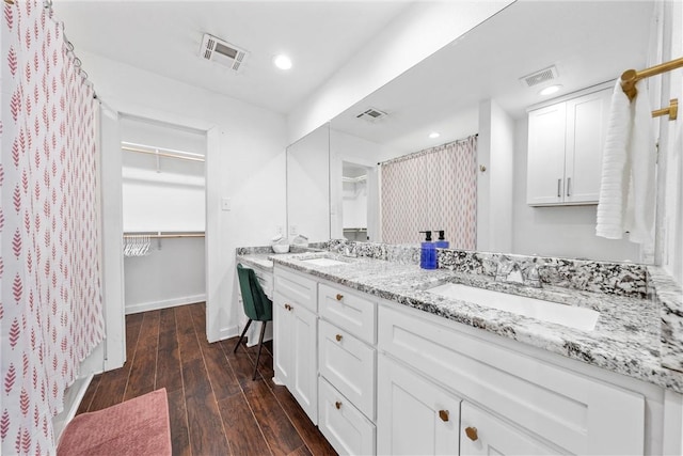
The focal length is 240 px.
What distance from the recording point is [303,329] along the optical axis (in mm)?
1382

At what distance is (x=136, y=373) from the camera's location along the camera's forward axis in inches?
72.7

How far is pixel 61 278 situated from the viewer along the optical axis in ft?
3.93

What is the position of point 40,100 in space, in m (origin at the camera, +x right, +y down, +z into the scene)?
(-1.28, -0.54, 1.04)

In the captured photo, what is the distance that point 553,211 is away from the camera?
3.15 ft

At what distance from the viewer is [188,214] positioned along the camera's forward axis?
11.1ft

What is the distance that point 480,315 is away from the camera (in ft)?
2.08

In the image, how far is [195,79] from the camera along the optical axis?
7.09 ft

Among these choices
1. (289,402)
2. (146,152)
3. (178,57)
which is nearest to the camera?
(289,402)

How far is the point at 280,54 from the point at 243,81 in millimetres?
532

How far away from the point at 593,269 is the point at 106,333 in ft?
9.87

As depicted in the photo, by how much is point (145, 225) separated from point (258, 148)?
6.13 feet

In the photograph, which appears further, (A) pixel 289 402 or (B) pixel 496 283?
(A) pixel 289 402

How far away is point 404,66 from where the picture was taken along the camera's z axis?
4.81ft

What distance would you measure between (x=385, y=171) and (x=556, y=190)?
982 millimetres

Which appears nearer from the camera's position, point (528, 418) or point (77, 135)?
point (528, 418)

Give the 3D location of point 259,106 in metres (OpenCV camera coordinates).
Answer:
(-0.87, -1.30, 2.61)

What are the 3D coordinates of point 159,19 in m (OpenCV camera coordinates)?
(-1.16, -1.32, 1.55)

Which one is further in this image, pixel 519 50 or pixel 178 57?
pixel 178 57

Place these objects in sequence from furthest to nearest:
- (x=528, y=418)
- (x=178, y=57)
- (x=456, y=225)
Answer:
(x=178, y=57) → (x=456, y=225) → (x=528, y=418)

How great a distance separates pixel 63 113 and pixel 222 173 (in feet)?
3.79

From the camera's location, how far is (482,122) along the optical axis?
1178 millimetres

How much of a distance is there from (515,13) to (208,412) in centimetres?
255
